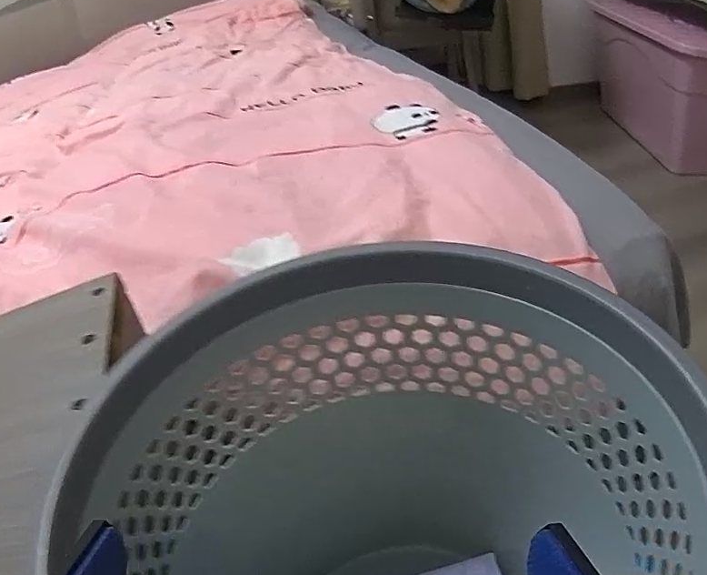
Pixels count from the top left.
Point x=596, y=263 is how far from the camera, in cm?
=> Close to 49.0 centimetres.
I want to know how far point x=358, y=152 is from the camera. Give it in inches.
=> 24.0 inches.
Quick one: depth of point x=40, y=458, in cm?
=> Point x=40, y=458 sits about 22.9 centimetres away.
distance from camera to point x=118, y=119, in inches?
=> Its depth is about 36.1 inches.
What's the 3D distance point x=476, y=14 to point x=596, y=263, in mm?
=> About 1141 millimetres.
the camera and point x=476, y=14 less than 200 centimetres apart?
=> yes
